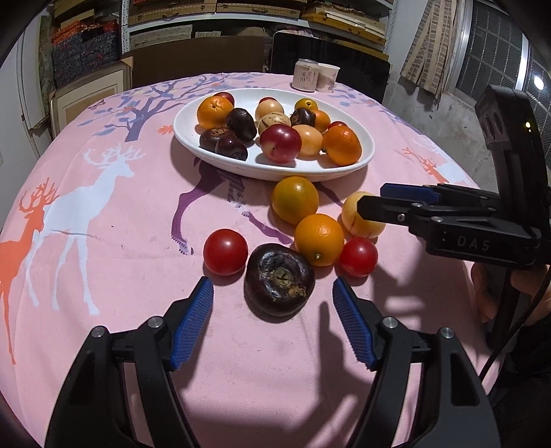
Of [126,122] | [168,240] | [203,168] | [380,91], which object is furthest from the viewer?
[380,91]

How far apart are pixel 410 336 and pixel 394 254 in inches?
4.67

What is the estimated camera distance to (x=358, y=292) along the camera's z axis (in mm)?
141

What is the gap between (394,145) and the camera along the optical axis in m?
0.31

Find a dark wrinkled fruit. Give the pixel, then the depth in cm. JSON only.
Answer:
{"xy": [279, 279], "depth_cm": 12.2}

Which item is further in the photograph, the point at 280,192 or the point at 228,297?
the point at 280,192

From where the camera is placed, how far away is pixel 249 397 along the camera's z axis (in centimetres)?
8.9

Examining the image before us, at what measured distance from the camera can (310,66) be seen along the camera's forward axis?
0.42m

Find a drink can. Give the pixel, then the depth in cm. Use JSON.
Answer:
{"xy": [305, 74], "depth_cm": 43.4}

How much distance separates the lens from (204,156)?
0.553 ft

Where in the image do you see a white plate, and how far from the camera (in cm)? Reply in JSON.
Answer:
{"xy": [365, 159], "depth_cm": 20.0}

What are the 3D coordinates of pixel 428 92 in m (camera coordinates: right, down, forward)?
(1.156, -0.997, 1.001)

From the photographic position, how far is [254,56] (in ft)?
3.30

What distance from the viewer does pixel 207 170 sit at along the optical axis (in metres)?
0.20

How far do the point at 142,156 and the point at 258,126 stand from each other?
14.7 cm

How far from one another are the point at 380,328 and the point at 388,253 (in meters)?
0.11

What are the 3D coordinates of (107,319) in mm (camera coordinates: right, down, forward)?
(-109, 60, 98)

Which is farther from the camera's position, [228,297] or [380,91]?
[380,91]

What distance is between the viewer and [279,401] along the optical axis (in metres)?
0.09

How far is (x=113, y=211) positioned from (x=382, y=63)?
188.9 centimetres

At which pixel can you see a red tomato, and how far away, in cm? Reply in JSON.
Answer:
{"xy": [226, 252], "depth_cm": 12.5}

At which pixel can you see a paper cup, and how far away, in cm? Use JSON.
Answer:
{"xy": [327, 78], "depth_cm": 46.2}
